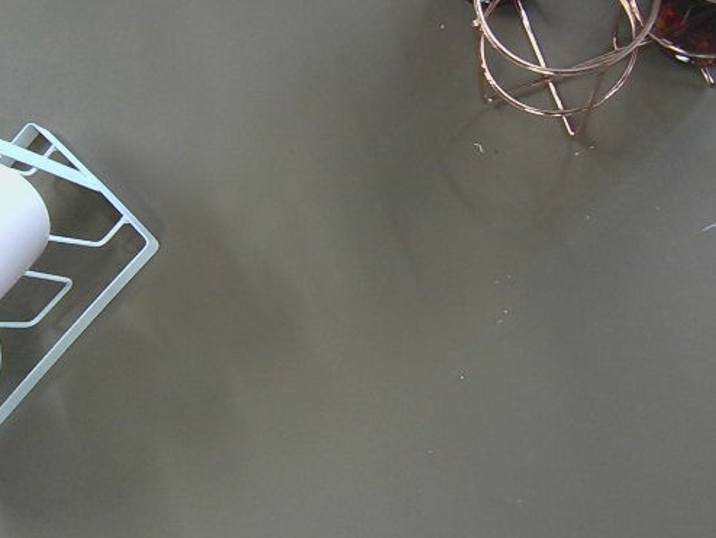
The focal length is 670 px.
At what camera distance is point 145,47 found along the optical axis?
48.6 centimetres

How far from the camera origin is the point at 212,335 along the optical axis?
0.453 m

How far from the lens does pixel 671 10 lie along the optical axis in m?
0.359

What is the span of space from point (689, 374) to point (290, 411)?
9.60 inches

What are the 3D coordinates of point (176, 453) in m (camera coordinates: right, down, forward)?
(-0.119, 0.120, 0.450)

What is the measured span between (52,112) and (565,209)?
1.205 ft

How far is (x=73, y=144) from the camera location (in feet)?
1.606

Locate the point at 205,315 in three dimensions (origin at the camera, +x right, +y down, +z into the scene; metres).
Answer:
(-0.102, 0.031, 0.456)

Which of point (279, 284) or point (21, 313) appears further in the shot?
point (21, 313)

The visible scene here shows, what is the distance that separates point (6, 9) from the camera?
51.4 cm

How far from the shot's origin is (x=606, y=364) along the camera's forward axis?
398 mm

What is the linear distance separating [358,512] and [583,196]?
0.788 ft

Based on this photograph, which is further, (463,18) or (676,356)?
(463,18)

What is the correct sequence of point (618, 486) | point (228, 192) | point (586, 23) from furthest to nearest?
point (228, 192)
point (586, 23)
point (618, 486)

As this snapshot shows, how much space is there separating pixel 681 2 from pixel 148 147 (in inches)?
13.69

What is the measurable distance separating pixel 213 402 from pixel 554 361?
220 mm

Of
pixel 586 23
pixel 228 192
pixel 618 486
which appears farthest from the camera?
pixel 228 192

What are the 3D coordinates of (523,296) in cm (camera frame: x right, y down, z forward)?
(10.3, 1.7, 41.3)

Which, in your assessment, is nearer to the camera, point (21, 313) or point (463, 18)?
point (463, 18)

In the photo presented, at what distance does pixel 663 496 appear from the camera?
38.4cm

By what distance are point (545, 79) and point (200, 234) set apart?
24.9 centimetres

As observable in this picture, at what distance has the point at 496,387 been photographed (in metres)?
0.411

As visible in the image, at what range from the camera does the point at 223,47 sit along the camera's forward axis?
18.62 inches
